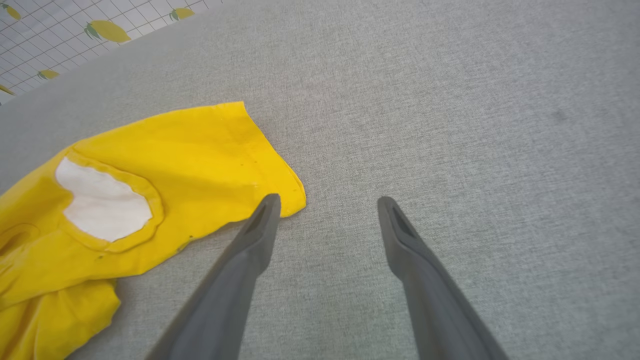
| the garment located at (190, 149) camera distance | 161 mm. |
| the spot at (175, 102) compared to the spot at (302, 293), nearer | The spot at (302, 293). |
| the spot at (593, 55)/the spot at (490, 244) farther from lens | The spot at (593, 55). |
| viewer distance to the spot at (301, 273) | 142 mm. |
